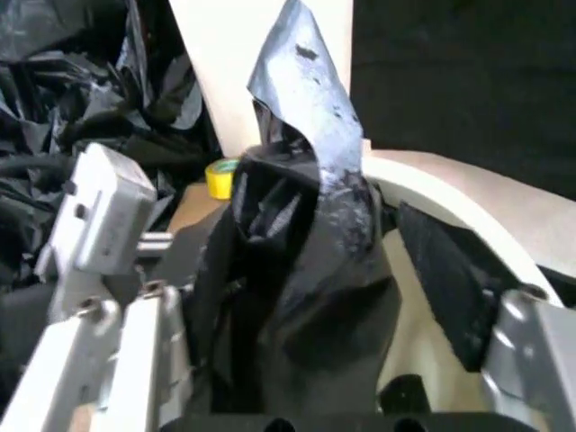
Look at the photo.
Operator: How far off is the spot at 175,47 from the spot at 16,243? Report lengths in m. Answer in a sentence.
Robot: The spot at 175,47 lies at a distance from the spot at 16,243 of about 0.464 metres.
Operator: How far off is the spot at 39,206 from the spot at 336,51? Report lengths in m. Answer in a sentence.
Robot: The spot at 39,206 lies at a distance from the spot at 336,51 of about 0.640 metres.
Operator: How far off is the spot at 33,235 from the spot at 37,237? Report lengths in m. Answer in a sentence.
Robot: The spot at 33,235 lies at a distance from the spot at 37,237 of about 0.007 metres.
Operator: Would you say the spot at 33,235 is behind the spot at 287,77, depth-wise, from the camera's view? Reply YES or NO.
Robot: YES
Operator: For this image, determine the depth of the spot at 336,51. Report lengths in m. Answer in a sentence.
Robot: The spot at 336,51 sits 0.466 metres from the camera.
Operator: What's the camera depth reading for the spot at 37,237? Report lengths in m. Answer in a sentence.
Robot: The spot at 37,237 lies at roughly 0.622 metres from the camera.
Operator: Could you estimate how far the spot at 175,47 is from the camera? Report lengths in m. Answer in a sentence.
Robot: In this image, the depth of the spot at 175,47 is roughly 0.677 metres.
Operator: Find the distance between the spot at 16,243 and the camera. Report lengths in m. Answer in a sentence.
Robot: Seen from the camera, the spot at 16,243 lies at a depth of 0.610 metres.
